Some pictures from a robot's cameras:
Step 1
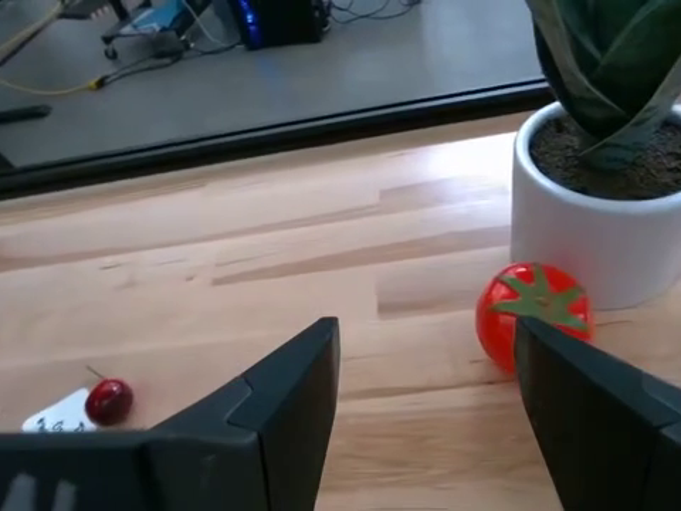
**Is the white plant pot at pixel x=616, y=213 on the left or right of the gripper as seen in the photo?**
Right.

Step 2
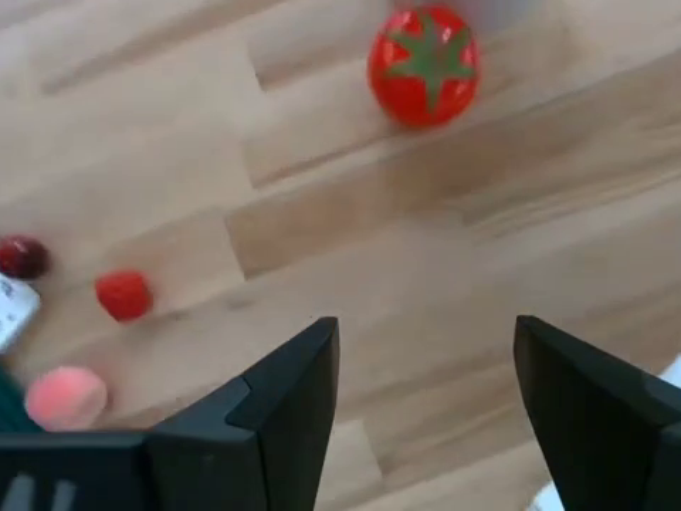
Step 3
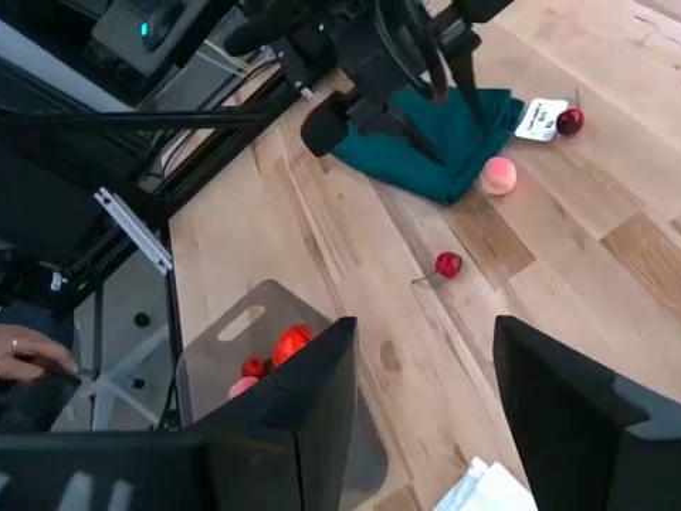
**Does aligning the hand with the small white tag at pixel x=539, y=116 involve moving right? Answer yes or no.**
Yes.

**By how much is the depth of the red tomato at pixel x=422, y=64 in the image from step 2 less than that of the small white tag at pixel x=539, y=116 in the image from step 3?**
23.5 centimetres.

